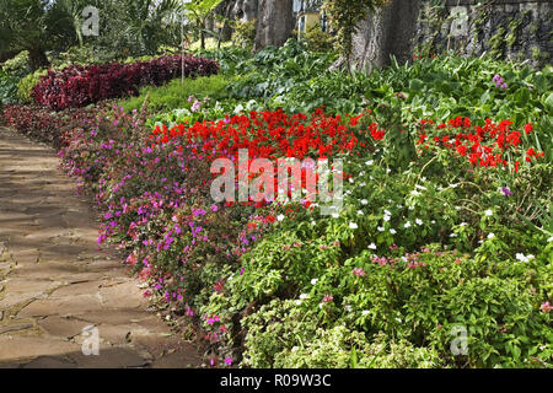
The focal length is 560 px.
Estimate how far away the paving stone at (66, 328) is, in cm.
332.2
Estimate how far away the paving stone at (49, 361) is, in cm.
289.6
